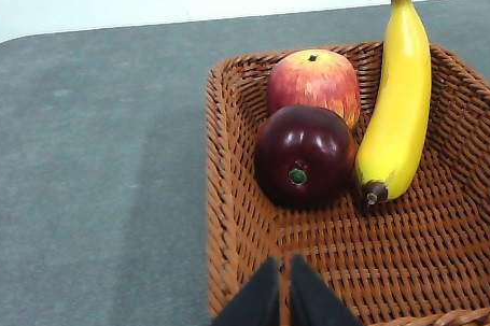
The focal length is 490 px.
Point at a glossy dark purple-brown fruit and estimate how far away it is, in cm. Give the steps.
Location: (306, 142)
Edges: (299, 207), (310, 106)
Span in the image = √((310 - 299)² + (207 - 106)²) = 102 px
Actual span ≈ 6.3 cm
Distance = focal length · actual span / span in the image = 490 · 6.3 / 102 = 30.3 cm
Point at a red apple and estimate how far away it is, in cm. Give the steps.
Location: (313, 76)
Edges: (270, 76), (358, 93)
Span in the image = √((358 - 270)² + (93 - 76)²) = 90 px
Actual span ≈ 6.6 cm
Distance = focal length · actual span / span in the image = 490 · 6.6 / 90 = 35.9 cm
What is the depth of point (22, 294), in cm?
27.9
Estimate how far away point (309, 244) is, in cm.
28.9
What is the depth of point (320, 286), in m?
0.102
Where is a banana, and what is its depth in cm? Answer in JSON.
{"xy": [388, 157], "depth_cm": 29.2}
